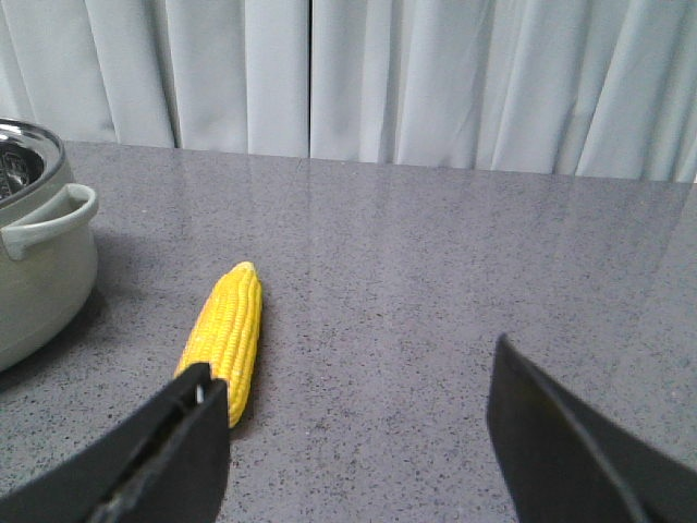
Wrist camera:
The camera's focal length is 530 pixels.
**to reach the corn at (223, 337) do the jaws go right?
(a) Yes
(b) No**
b

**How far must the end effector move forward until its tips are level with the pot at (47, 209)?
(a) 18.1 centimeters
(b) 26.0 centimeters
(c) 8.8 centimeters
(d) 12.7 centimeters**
b

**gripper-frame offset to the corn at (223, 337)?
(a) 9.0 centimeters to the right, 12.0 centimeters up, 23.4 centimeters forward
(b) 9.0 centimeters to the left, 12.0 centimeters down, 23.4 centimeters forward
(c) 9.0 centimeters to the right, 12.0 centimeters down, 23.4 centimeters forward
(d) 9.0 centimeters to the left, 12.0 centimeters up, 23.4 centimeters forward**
b

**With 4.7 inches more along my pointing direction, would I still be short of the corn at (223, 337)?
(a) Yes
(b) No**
a

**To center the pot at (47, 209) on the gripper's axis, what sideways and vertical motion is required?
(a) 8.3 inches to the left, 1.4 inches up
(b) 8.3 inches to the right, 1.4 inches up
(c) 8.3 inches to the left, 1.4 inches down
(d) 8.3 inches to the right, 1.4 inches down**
c

